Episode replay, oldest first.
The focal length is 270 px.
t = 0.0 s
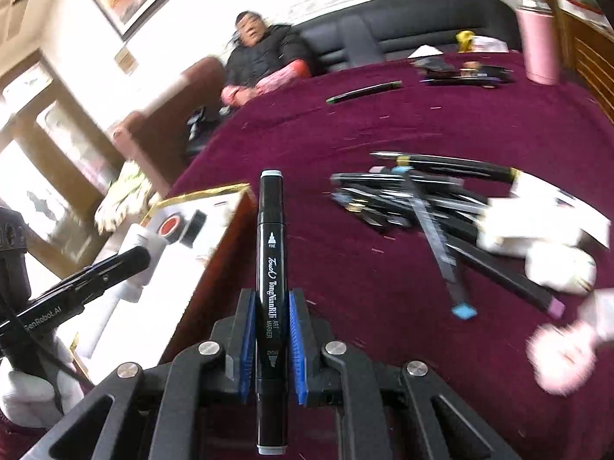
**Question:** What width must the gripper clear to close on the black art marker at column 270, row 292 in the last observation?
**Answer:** Around 1.3 cm, I'd say.

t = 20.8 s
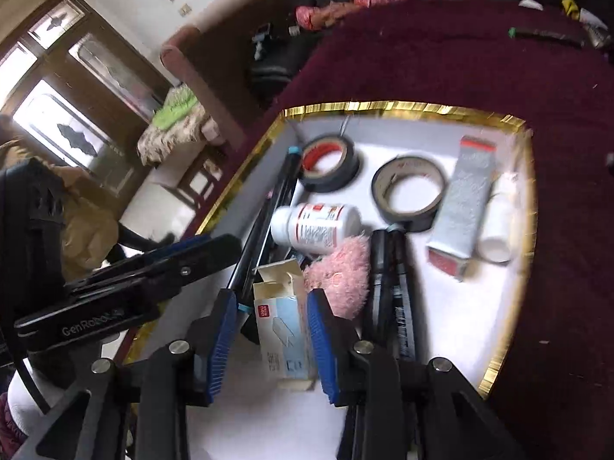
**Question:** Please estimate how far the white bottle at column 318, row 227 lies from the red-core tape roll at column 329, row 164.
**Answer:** Straight line: 7.9 cm.

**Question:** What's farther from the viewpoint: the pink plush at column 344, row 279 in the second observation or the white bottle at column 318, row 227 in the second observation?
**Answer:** The white bottle lies farther out.

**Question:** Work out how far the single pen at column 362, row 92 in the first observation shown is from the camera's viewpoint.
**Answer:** The depth is 41.7 cm.

